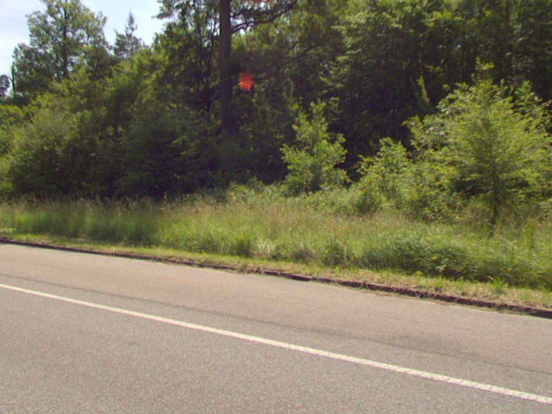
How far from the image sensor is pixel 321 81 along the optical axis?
29426 mm

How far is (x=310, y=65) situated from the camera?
32023mm

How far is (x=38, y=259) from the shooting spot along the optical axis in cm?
1223

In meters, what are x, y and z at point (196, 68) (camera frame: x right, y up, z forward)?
(-4.72, 7.94, 34.37)

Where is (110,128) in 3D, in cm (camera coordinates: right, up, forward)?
(-755, 348, 2630)

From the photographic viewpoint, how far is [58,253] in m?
13.5

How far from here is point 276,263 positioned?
440 inches

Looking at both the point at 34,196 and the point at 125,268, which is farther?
the point at 34,196

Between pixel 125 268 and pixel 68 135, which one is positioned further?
pixel 68 135

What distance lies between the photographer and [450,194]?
17366mm

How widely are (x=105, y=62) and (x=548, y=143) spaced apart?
38.7 m

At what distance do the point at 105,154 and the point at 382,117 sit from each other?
41.0 ft

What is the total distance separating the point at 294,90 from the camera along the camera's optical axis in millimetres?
31315

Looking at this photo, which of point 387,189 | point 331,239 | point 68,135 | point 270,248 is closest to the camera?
point 331,239

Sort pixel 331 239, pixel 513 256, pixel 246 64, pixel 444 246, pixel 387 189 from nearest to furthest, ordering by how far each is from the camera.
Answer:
1. pixel 513 256
2. pixel 444 246
3. pixel 331 239
4. pixel 387 189
5. pixel 246 64

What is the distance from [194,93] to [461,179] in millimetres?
22132

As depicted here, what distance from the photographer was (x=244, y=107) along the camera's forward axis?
119 feet

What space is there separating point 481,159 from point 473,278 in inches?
198

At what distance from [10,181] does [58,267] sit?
838 inches

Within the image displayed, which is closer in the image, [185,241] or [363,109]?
[185,241]

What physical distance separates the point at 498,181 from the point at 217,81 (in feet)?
81.0

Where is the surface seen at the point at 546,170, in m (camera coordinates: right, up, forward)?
(6.71, 0.91, 15.40)

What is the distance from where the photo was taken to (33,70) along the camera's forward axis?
66124mm
